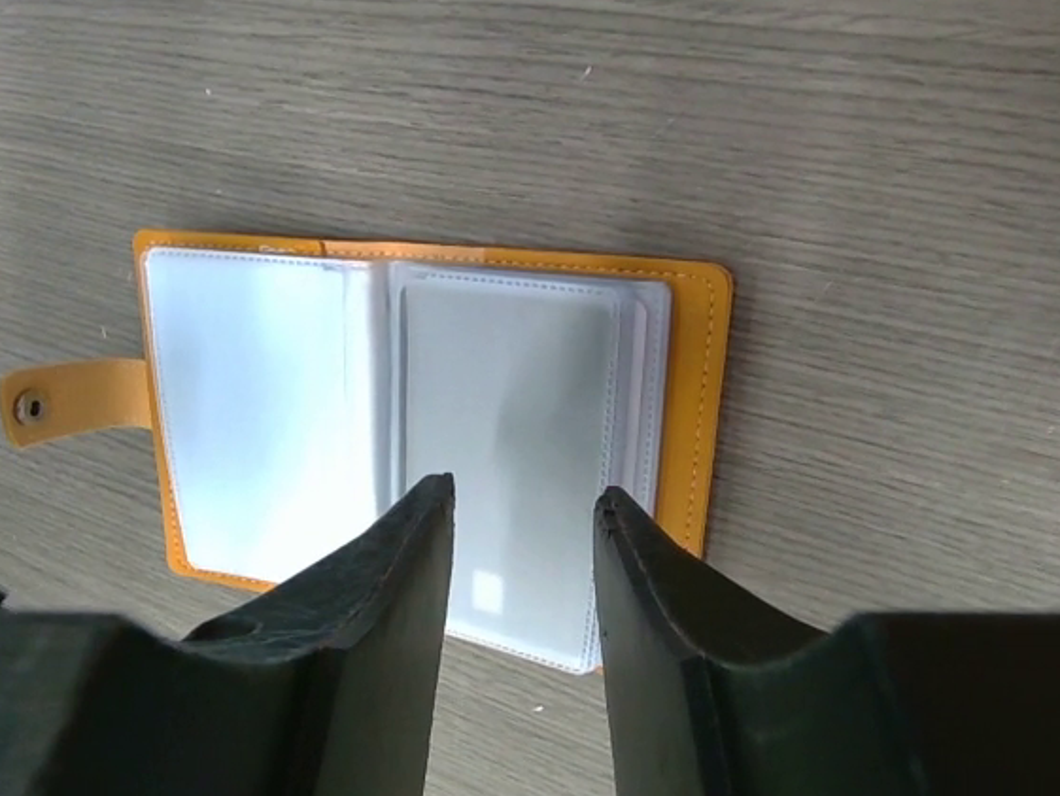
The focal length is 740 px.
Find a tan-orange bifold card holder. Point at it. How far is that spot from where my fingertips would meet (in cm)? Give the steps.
Where the fingertips would meet: at (519, 499), depth ≈ 14.9 cm
Tan-orange bifold card holder: at (314, 373), depth ≈ 18.5 cm
Ahead = object depth - fingertip depth = 18.5 - 14.9 = 3.6 cm
Right of the fingertips ≈ -5.2 cm
Down from the fingertips ≈ -2.7 cm
Straight-line distance = sqrt(ahead^2 + right^2 + down^2) = sqrt(3.6^2 + (-5.2)^2 + (-2.7)^2) = 6.9 cm
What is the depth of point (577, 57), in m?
0.159
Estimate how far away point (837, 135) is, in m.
0.144
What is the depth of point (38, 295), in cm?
23.9
